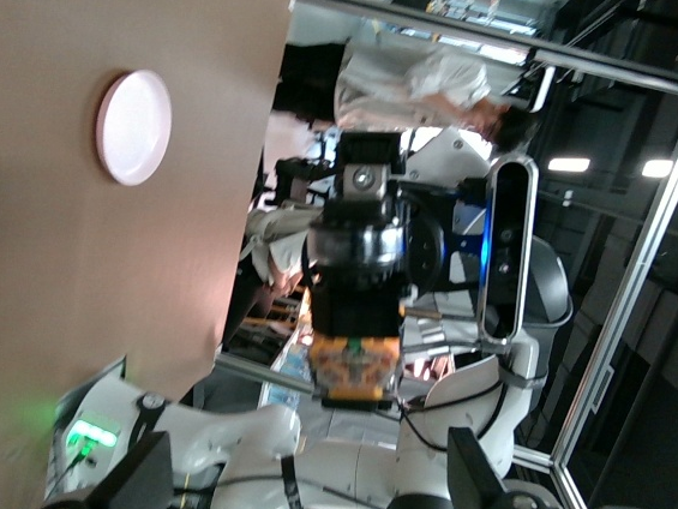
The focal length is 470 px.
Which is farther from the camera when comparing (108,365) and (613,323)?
(613,323)

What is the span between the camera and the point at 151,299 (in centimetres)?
102.5

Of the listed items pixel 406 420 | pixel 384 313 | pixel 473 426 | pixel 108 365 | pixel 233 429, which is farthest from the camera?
pixel 108 365

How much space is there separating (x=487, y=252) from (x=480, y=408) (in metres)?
0.321

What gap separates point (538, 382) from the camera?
530 millimetres

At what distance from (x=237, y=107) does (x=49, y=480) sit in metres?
0.889

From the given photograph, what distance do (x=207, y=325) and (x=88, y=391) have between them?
1.799 feet

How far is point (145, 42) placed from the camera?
2.471 ft

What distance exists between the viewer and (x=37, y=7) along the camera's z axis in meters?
0.545

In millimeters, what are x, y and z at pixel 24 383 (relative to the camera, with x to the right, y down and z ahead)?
(-481, 197, 705)

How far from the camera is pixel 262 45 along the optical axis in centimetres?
120.3

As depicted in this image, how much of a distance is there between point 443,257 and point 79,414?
81.7 centimetres

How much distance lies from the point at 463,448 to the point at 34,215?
68.0 cm

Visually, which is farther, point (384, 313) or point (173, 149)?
point (173, 149)

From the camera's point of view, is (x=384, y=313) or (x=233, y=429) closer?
(x=384, y=313)

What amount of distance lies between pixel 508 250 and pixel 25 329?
686 millimetres

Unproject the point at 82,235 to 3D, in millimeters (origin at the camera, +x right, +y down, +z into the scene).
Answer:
(-408, -29, 738)

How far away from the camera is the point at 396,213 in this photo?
0.305 m

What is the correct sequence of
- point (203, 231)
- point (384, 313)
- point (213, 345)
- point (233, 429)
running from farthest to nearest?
1. point (213, 345)
2. point (203, 231)
3. point (233, 429)
4. point (384, 313)

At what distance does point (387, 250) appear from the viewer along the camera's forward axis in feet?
0.962

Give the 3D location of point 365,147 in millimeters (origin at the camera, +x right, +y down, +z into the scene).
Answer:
(18, -73, 318)

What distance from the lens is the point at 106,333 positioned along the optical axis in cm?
88.2

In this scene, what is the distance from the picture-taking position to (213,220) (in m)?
1.227
